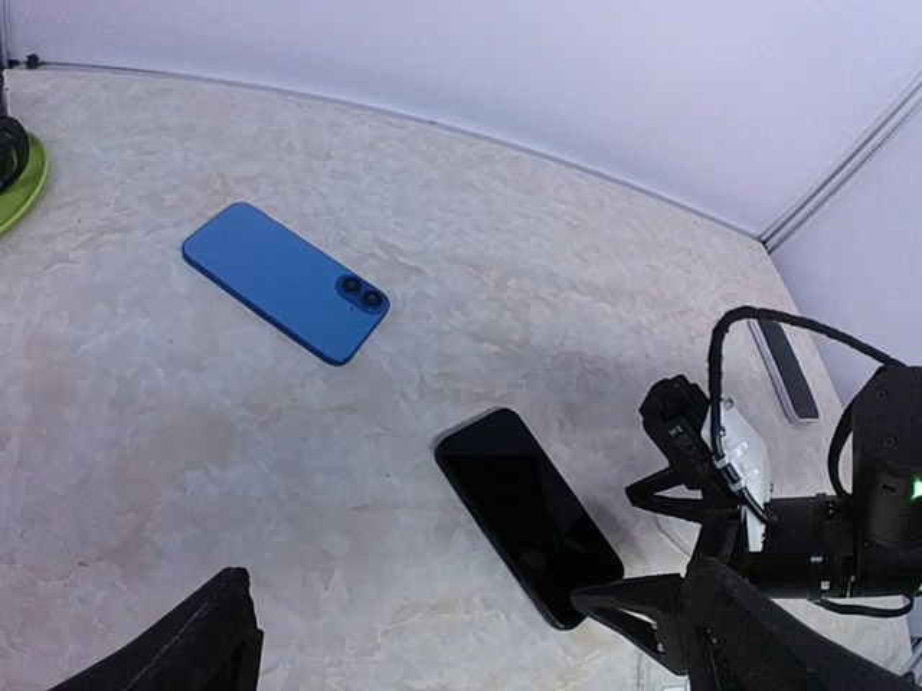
How much more must the gripper move forward for its fingers to be level with the phone at (293, 284)? No need to be exact.
=> roughly 256 mm
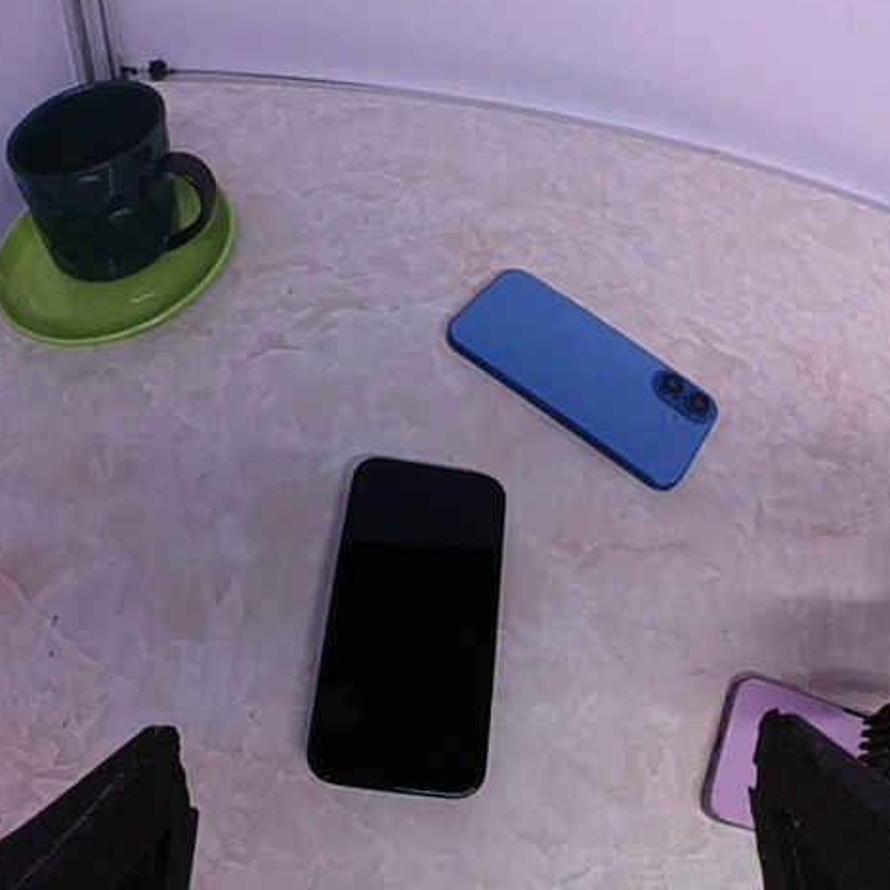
How much more must the gripper move forward for its fingers to be level with the blue phone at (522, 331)? No need to be exact.
=> roughly 287 mm
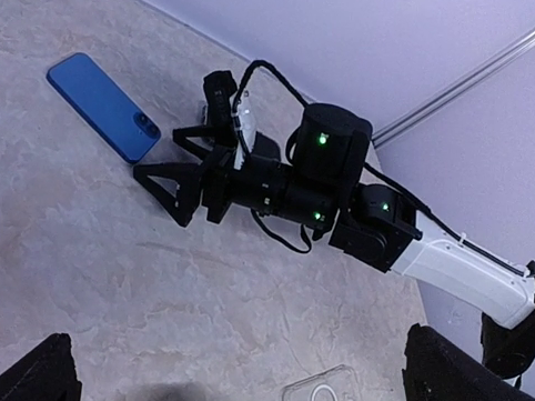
How much more must the gripper move forward for its fingers to be level with the blue phone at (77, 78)? No need to be exact.
=> roughly 355 mm
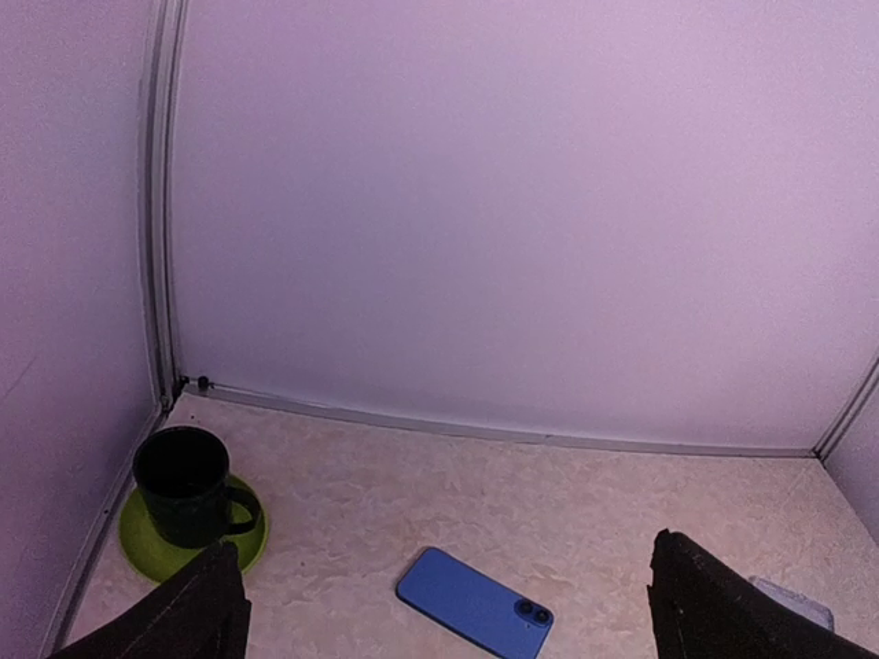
How much more must the gripper move forward for its fingers to be level with the blue phone? No need to be exact.
=> roughly 190 mm
